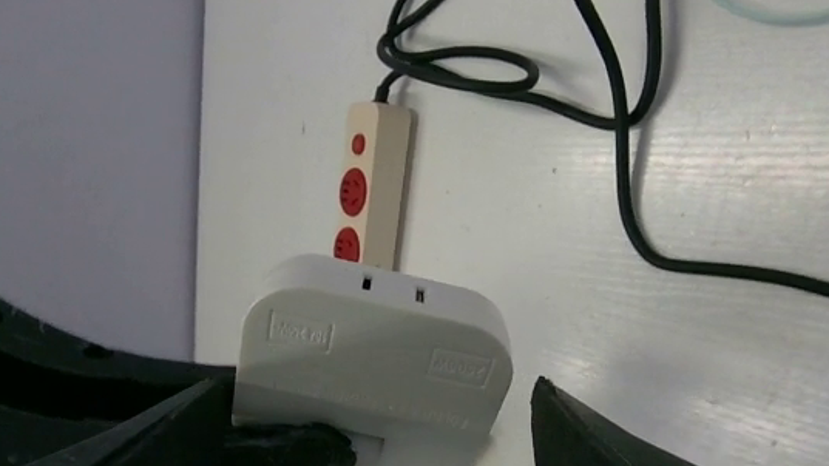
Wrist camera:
### Could you estimate how far the grey adapter plug @ (395, 358) is from the fingertips of the gripper? Report lengths in m.
Approximately 0.014 metres

